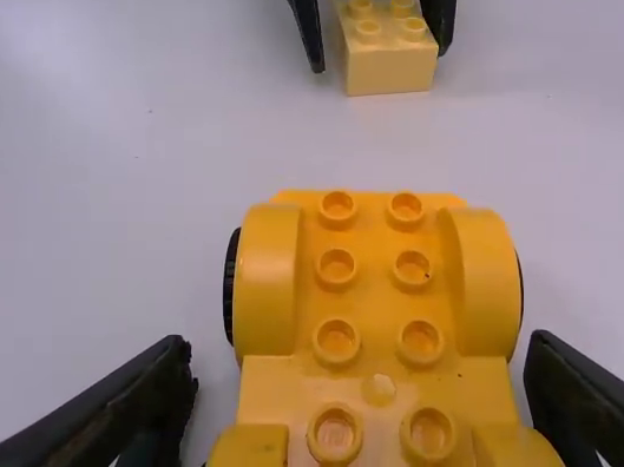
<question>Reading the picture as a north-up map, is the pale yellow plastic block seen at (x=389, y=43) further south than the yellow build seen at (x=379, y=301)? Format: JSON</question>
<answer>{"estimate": "no"}</answer>
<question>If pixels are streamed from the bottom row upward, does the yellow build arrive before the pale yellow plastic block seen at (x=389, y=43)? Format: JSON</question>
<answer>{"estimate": "yes"}</answer>
